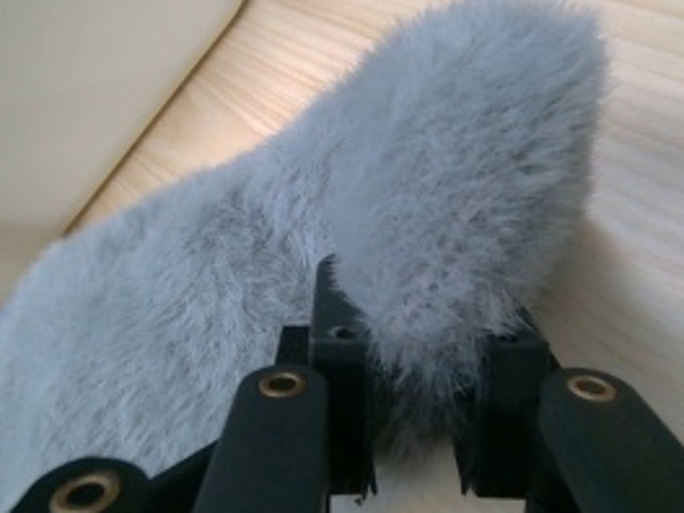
(1) Give the depth of the point at [99, 356] relative to the camera.
Solution: About 117 mm.
(2) Out of the point at [509, 208] and the point at [58, 117], which one is the farther away?
Solution: The point at [58, 117] is deeper.
(3) What's the distance to the point at [503, 288] from the camera position?
Solution: Its depth is about 82 mm.
(4) How far away does the point at [480, 444] sit from the point where this was shot?
Solution: It's roughly 74 mm from the lens.
(5) Work out how far the point at [335, 408] is from the camera's viewpoint.
Solution: The point at [335, 408] sits about 75 mm away.
(6) How far is the point at [573, 200] from where the picture was taken?
Solution: Roughly 85 mm from the viewpoint.
